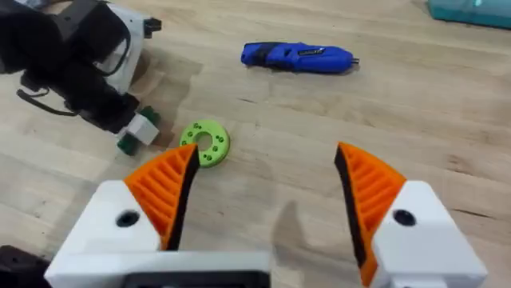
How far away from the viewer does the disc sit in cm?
~54.7 cm

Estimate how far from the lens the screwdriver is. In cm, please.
~52.9 cm

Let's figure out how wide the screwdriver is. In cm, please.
~5.3 cm

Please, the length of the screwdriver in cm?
~21.5 cm

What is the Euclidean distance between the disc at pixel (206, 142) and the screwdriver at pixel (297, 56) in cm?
~23.0 cm

